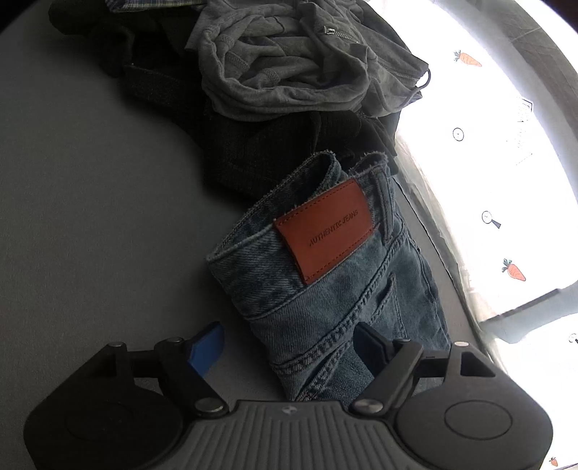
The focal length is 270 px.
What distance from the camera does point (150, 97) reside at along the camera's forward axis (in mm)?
181

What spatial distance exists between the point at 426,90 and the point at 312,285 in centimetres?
57.2

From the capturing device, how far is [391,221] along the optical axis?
0.613 ft

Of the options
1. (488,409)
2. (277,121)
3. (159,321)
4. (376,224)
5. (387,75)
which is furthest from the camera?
(387,75)

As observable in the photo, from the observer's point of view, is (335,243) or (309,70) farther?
(309,70)

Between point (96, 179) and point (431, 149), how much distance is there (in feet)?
2.024

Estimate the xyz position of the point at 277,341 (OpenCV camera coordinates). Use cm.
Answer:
(-0.6, 4.5, 15.3)

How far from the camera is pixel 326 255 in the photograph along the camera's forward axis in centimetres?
15.4

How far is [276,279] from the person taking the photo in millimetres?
146

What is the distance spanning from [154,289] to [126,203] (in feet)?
0.206

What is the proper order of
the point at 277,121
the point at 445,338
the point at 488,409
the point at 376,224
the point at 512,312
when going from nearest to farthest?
1. the point at 488,409
2. the point at 376,224
3. the point at 277,121
4. the point at 445,338
5. the point at 512,312

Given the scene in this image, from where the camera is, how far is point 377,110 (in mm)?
312

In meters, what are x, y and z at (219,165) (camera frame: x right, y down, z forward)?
(-0.053, -0.076, 0.195)

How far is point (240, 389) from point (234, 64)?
0.257 metres

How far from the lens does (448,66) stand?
0.385 meters

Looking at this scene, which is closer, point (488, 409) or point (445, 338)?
point (488, 409)

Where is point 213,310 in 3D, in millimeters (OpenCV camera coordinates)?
(-48, 30, 166)

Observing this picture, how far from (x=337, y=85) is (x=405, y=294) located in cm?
22.2

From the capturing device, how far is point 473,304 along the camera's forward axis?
536mm

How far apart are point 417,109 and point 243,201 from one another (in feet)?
1.701

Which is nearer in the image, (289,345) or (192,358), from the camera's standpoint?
(192,358)

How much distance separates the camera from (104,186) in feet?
0.482

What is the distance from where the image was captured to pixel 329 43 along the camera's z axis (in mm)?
201
